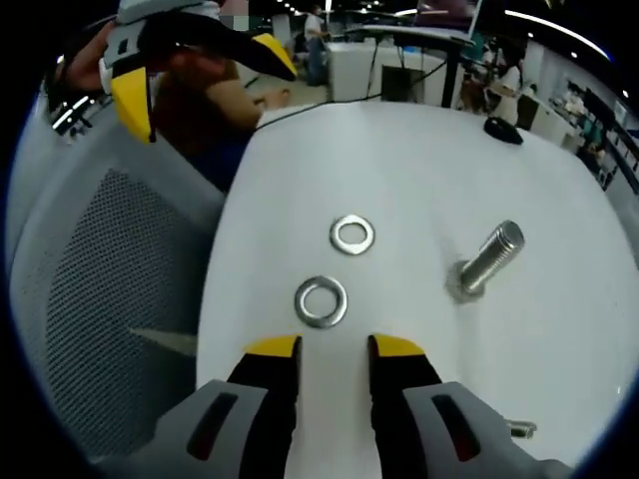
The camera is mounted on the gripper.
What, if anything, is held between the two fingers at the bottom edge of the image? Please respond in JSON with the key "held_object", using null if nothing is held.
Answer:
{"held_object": null}
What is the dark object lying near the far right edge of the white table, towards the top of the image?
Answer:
A black computer mouse.
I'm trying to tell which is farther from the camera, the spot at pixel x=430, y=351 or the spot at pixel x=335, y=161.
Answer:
The spot at pixel x=335, y=161.
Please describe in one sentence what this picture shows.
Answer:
A wide-angle view shows a gripper with yellow-tipped fingers over a white table bearing metal rings and a bolt, with another yellow-tipped gripper at the upper left and an office-like room in the background.
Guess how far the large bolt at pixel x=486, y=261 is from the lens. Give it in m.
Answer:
0.097 meters.
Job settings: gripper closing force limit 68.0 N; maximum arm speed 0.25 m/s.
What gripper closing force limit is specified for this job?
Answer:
The gripper closing force limit is 68.0 N.
